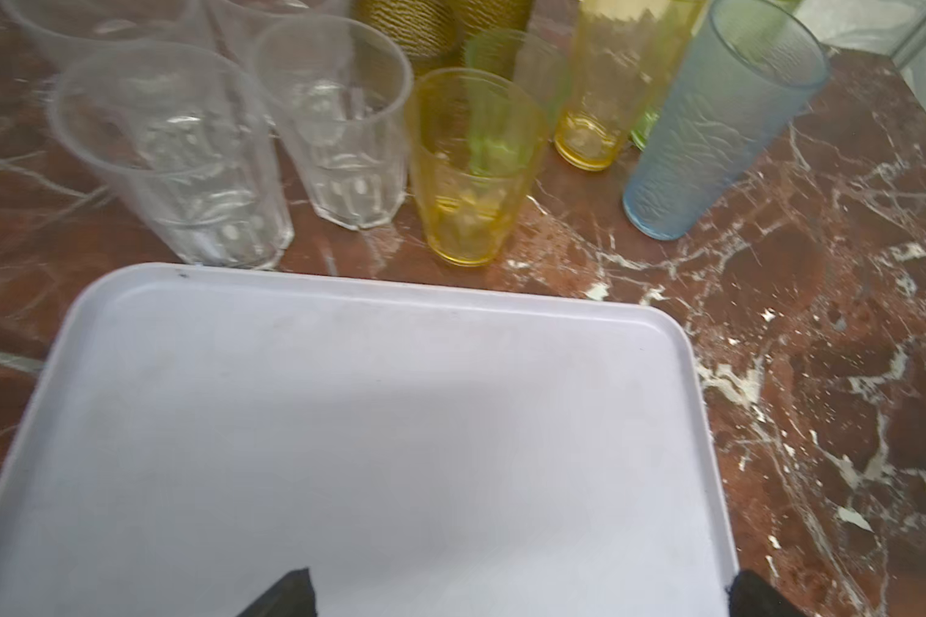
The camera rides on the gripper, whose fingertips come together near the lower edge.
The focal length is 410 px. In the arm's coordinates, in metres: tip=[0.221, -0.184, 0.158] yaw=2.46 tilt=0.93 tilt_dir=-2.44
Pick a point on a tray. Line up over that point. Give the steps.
Tray: at (456, 447)
Spot straight below the gripper: (455, 583)
Gap right in the picture ≈ -0.004 m
Gap up in the picture ≈ 0.070 m
Picture right, in the arm's axes = (cos(yaw), sin(yaw)) = (cos(2.46), sin(2.46)) = (-0.777, 0.630)
Picture up, in the arm's axes = (-sin(yaw), cos(yaw)) = (-0.630, -0.777)
Move = gap right × picture right + gap up × picture up = -0.004 × (-0.777, 0.630) + 0.070 × (-0.630, -0.777) = (-0.041, -0.057) m
Goal = tip + move = (0.221, -0.184) + (-0.041, -0.057) = (0.180, -0.241) m
Length of the move = √((-0.041)² + (-0.057)²) = 0.070 m
Lined up already (within 0.02 m)? 0.070 ≥ 0.02, so no
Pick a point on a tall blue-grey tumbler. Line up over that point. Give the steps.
Tall blue-grey tumbler: at (753, 70)
Spot straight below the gripper: (455, 583)
Gap right in the picture ≈ 0.138 m
Gap up in the picture ≈ 0.244 m
Picture right, in the arm's axes = (cos(yaw), sin(yaw)) = (cos(2.46), sin(2.46)) = (-0.777, 0.630)
Picture up, in the arm's axes = (-sin(yaw), cos(yaw)) = (-0.630, -0.777)
Move = gap right × picture right + gap up × picture up = 0.138 × (-0.777, 0.630) + 0.244 × (-0.630, -0.777) = (-0.261, -0.103) m
Goal = tip + move = (0.221, -0.184) + (-0.261, -0.103) = (-0.040, -0.287) m
Length of the move = √((-0.261)² + (-0.103)²) = 0.281 m
Lined up already (within 0.02 m)? 0.281 ≥ 0.02, so no
